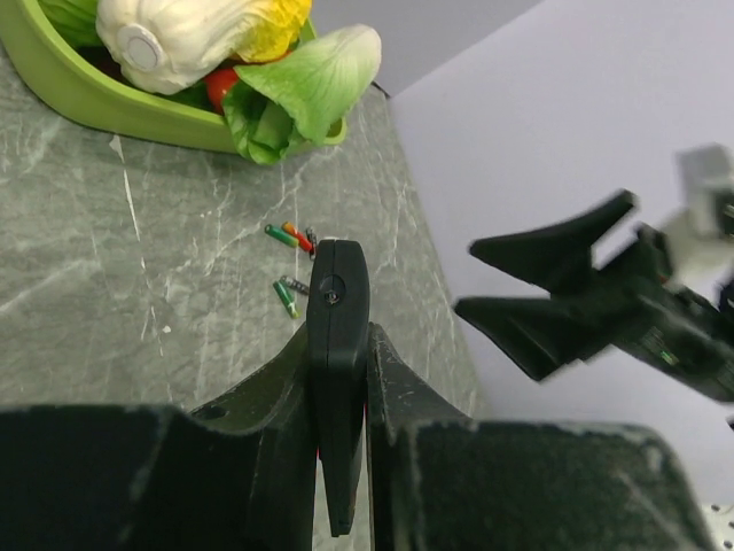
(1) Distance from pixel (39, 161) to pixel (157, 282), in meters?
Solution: 0.118 meters or so.
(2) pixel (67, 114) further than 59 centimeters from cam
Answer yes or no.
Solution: No.
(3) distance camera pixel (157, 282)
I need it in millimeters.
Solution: It's 363 millimeters away.
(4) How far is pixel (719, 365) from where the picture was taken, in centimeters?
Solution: Depth: 29.1 centimeters.
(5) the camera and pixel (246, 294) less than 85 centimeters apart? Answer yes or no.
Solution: Yes.
